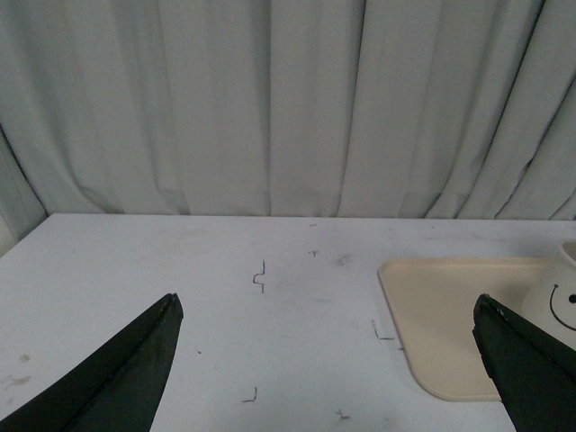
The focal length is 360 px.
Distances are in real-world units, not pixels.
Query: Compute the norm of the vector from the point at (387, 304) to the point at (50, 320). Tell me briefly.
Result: It's about 16.6 inches.
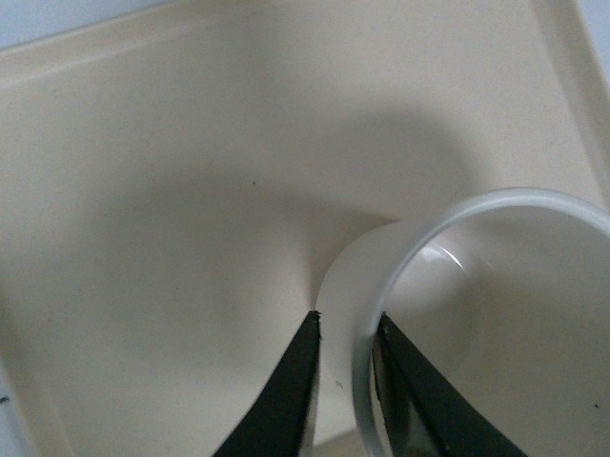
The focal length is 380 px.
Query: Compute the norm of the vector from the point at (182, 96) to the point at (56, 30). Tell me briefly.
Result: It's about 2.2 inches.
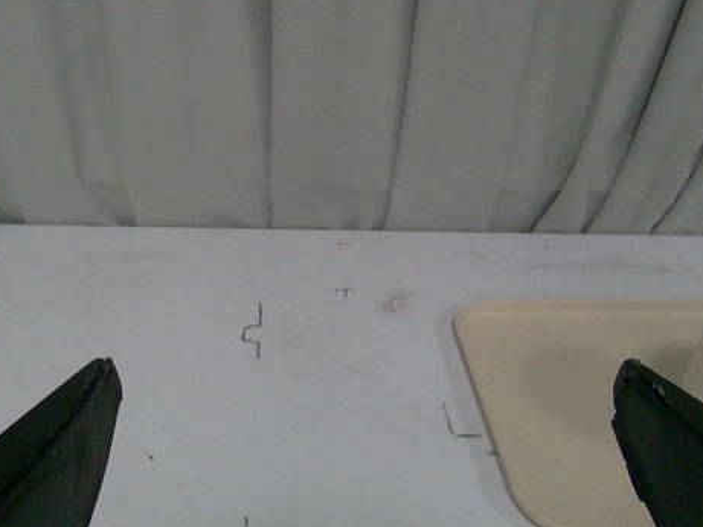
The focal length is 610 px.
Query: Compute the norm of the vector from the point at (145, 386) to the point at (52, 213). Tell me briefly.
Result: It's about 10.8 inches.
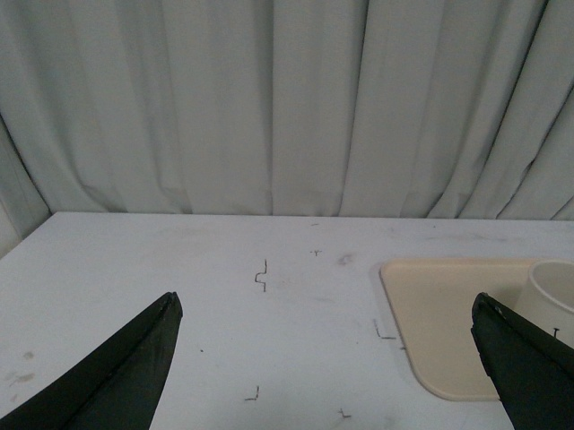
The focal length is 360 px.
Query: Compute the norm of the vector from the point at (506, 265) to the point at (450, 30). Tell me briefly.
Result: It's about 13.6 inches.
